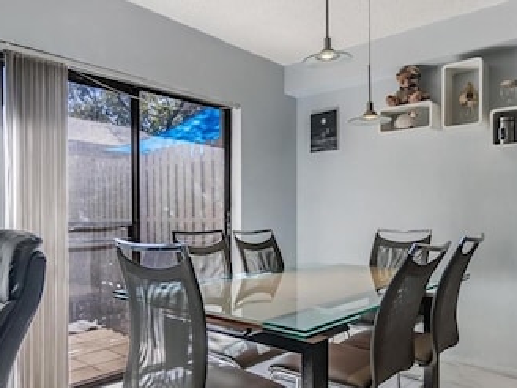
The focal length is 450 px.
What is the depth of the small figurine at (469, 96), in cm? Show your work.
Edges: (470, 81), (470, 108)
True span ≈ 19.8 cm
Span in the image = 108 − 81 = 27 px
Depth = focal length × true span / span in the image = 450 × 19.8 / 27 = 330.0 cm
